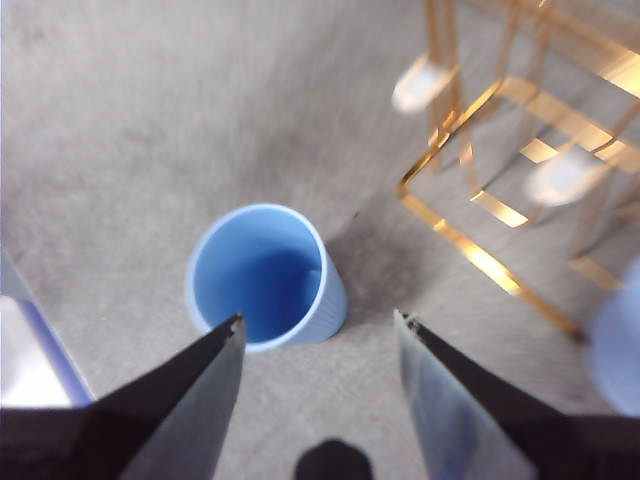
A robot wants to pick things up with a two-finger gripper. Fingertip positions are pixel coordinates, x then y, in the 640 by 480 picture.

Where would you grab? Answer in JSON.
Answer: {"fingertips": [[234, 348], [311, 218]]}

